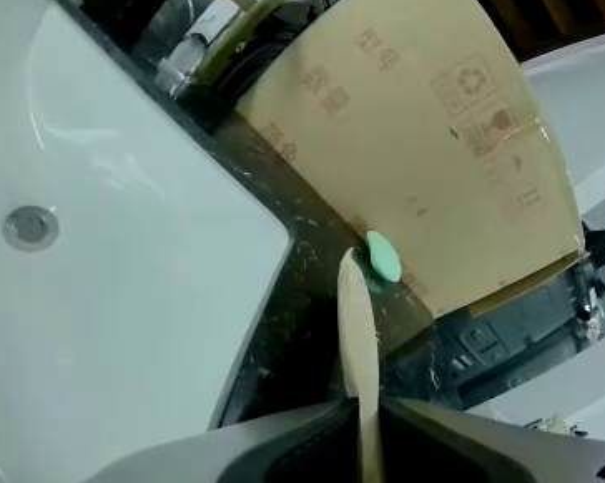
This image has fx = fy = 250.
what depth is the spot at <512, 201> at
From the viewpoint of this photo, the spot at <512, 201> is 30 centimeters away.
The spot at <466, 78> is how far from the camera?
The range from the camera to the spot at <466, 78> is 25 centimeters.
Okay, the spot at <502, 279> versus the spot at <559, 203>: which one's closer to the camera?
In the comparison between the spot at <502, 279> and the spot at <559, 203>, the closer to the camera is the spot at <559, 203>.
I'd like to know which is nearer the camera: the spot at <439, 180> or the spot at <592, 273>.
Between the spot at <439, 180> and the spot at <592, 273>, the one closer to the camera is the spot at <439, 180>.
what depth is the spot at <293, 153> at
The spot at <293, 153> is at a depth of 37 centimeters.
Please estimate how far the spot at <559, 203> lies from the spot at <592, 273>.
The vector from the spot at <559, 203> to the spot at <592, 273> has a length of 68 centimeters.
Between the spot at <502, 279> and the spot at <466, 78>, how far is it?
A straight line from the spot at <466, 78> to the spot at <502, 279> would be 36 centimeters long.
